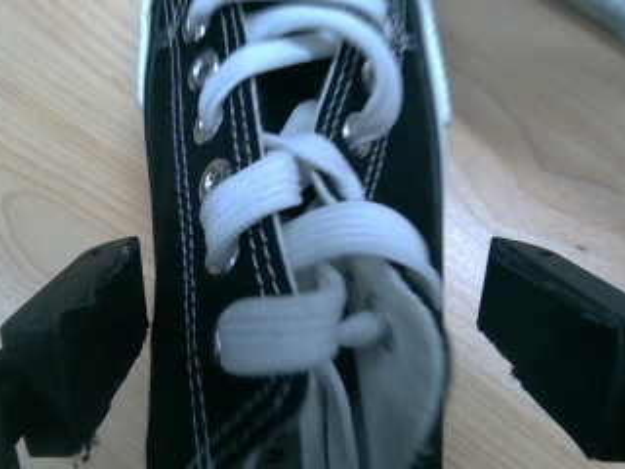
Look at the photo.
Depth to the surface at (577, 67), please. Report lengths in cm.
Somewhere near 16.1 centimeters.
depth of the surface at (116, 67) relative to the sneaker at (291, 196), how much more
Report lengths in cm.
The surface at (116, 67) is 8.0 centimeters farther back.
